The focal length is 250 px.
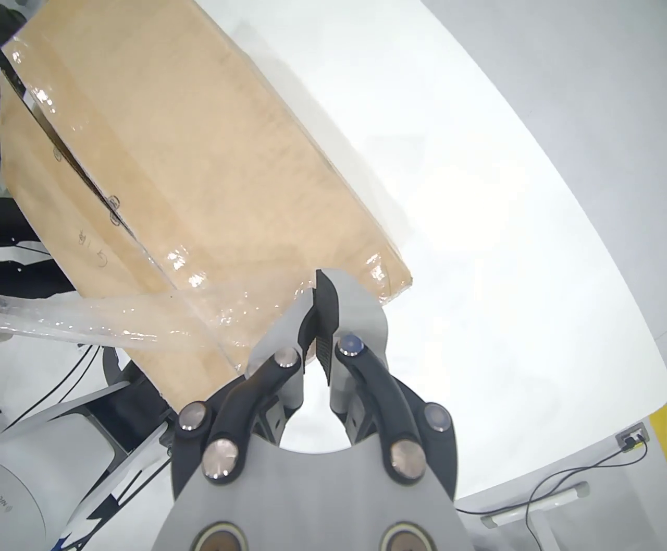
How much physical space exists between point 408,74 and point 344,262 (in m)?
0.243

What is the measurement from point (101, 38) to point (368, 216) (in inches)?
8.27

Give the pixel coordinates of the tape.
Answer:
[104, 318]

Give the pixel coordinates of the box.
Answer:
(197, 172)

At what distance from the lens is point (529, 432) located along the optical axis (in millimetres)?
314

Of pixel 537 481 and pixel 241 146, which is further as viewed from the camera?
pixel 537 481

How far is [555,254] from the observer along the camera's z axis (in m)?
0.258

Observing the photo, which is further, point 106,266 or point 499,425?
point 499,425

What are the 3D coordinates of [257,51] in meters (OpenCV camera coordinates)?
(-0.085, -0.274, 0.294)

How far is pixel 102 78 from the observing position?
0.477ft

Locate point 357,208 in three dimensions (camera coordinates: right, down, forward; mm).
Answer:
(18, -37, 146)

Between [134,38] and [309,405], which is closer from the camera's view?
[134,38]

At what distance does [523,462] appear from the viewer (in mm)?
327

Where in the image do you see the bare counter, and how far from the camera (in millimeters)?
[495, 235], 270 millimeters

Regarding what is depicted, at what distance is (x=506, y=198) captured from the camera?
0.258 meters

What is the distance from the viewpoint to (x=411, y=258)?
0.980 ft

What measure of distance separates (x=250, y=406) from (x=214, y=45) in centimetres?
19.3

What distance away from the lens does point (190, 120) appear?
0.147 m

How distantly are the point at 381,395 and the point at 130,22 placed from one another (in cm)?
25.3

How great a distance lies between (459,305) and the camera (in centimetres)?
29.7
